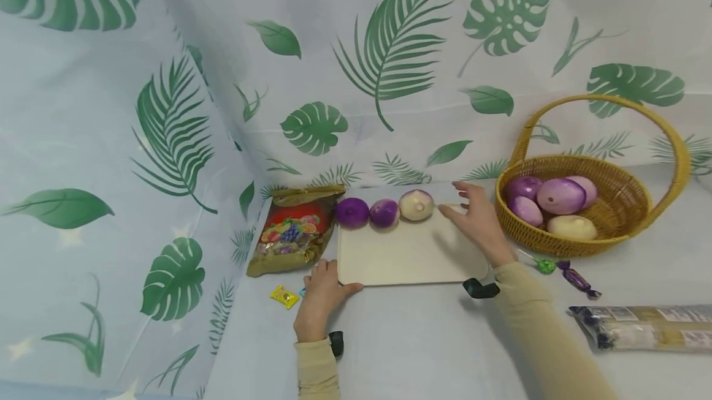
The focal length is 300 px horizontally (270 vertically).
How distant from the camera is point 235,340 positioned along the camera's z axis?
57.2 cm

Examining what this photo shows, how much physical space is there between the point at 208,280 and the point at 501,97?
25.89 inches

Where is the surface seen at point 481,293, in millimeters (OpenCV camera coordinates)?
(202, 169, 486)

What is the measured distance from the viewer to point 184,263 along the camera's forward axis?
45.2 centimetres

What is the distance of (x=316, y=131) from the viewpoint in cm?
65.1

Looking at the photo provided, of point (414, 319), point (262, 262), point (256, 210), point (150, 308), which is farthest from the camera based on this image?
point (256, 210)

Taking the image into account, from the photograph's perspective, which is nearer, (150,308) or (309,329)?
(150,308)

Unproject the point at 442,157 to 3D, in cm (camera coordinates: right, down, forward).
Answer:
(20.3, -11.0, 71.7)

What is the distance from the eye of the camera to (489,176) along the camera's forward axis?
0.76 meters

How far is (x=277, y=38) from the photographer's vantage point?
1.572 feet

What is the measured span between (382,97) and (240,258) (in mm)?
503

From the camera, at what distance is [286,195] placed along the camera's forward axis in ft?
2.62

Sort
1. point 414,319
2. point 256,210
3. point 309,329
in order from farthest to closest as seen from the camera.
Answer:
point 256,210
point 414,319
point 309,329

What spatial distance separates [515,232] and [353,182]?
398 millimetres

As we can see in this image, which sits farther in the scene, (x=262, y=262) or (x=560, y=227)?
(x=262, y=262)

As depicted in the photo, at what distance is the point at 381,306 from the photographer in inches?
22.55

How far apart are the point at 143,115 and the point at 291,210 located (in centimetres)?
39.2

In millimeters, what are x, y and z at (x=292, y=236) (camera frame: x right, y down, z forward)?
(-143, 91, 654)

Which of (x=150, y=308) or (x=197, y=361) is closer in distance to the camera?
(x=150, y=308)

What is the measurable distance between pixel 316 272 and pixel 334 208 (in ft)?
0.64

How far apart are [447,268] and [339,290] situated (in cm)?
22.5

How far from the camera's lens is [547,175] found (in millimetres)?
724

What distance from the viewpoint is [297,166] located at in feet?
2.43
